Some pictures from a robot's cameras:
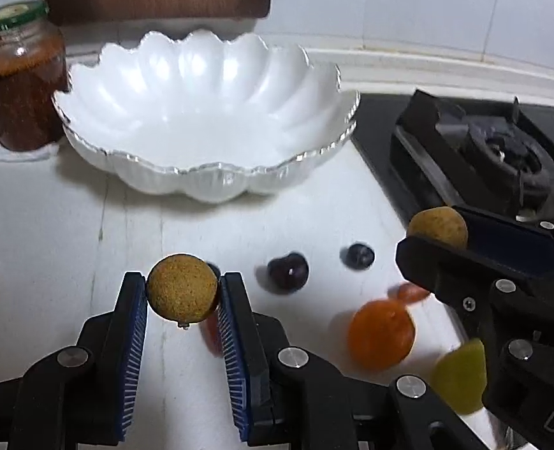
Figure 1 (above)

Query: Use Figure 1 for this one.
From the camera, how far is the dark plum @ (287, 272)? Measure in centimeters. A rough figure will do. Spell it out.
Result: twenty-six centimetres
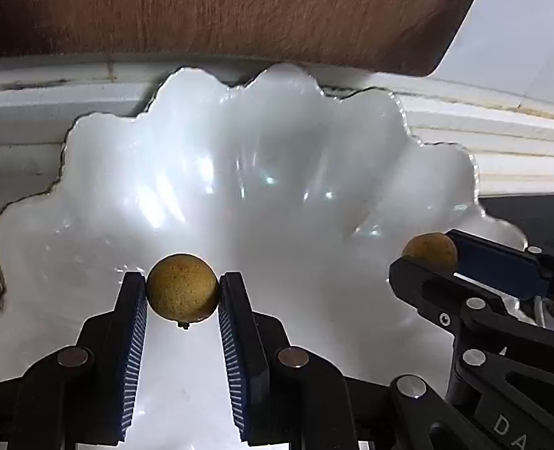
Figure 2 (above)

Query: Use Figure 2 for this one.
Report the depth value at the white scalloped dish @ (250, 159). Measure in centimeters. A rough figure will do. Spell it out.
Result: twenty-four centimetres
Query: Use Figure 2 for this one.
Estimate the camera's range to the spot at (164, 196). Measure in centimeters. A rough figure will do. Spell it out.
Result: twenty-one centimetres
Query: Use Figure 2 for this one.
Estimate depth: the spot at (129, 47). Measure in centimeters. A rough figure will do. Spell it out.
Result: sixteen centimetres
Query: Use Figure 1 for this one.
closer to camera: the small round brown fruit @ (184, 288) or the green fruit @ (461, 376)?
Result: the small round brown fruit
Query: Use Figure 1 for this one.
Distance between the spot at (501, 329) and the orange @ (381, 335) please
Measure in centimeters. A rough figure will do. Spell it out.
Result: fourteen centimetres
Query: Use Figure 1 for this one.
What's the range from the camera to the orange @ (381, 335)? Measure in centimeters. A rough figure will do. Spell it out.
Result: twenty-two centimetres
